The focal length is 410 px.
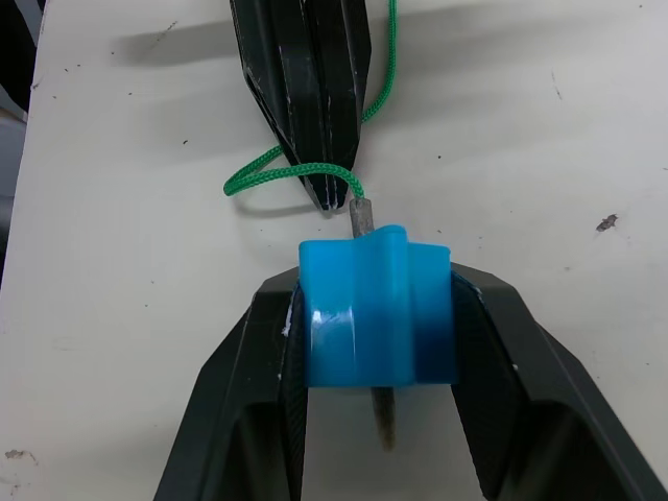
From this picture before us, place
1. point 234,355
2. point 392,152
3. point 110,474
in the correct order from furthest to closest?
point 392,152, point 110,474, point 234,355

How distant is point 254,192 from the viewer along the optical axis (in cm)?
11.5

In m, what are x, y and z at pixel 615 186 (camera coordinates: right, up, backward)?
(0.078, 0.017, -0.113)

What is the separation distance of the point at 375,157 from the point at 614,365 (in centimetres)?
7.9

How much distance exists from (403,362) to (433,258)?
0.072 ft

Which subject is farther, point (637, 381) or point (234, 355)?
point (637, 381)

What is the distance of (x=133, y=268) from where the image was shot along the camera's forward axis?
107mm

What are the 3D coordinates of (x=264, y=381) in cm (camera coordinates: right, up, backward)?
(-1.0, -2.0, -6.0)

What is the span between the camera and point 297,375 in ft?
0.234

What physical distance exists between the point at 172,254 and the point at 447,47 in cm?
10.6

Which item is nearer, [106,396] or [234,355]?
[234,355]

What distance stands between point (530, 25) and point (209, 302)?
134 millimetres

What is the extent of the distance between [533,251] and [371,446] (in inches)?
2.51

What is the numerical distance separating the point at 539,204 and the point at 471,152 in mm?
23

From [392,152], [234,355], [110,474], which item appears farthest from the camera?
[392,152]

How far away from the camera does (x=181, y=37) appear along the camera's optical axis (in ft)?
0.450

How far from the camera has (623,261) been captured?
0.343ft

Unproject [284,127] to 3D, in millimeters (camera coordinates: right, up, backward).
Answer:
(-12, 29, -98)

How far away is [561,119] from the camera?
121mm

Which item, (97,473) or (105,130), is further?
(105,130)

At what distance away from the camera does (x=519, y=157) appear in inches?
4.58

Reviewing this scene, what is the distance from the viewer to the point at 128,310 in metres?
0.103

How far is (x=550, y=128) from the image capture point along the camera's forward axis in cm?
12.0
